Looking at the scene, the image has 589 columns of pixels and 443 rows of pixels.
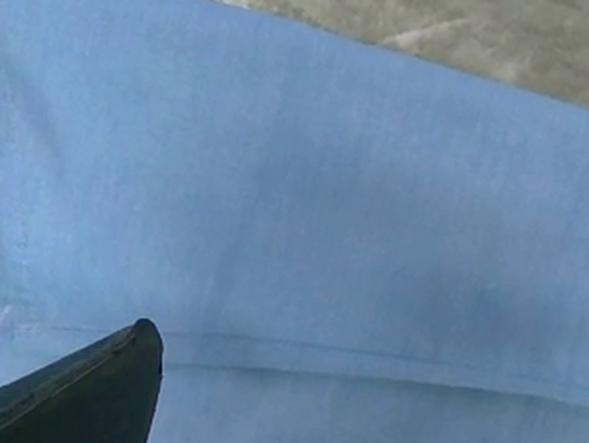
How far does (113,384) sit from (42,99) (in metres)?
0.110

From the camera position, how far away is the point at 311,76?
0.219 meters

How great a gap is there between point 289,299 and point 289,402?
3.1cm

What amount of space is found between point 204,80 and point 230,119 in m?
0.012

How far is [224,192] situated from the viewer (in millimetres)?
220

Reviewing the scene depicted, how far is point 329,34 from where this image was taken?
218 millimetres

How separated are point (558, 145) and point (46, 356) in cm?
15.9

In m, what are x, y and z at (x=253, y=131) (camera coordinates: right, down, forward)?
(-0.011, -0.025, 0.219)

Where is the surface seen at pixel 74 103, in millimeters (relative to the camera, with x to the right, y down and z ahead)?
(-58, -31, 217)

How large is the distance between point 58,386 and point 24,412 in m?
0.010

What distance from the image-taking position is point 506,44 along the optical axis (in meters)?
0.223

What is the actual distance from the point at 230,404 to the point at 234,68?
9.5 centimetres

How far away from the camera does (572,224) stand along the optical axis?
22.5 cm

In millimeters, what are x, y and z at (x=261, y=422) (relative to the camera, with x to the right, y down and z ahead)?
(-9, 59, 229)

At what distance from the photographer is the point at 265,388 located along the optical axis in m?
0.227

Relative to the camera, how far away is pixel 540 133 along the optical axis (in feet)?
0.731

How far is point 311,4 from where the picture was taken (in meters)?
0.219

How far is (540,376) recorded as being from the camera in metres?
0.229
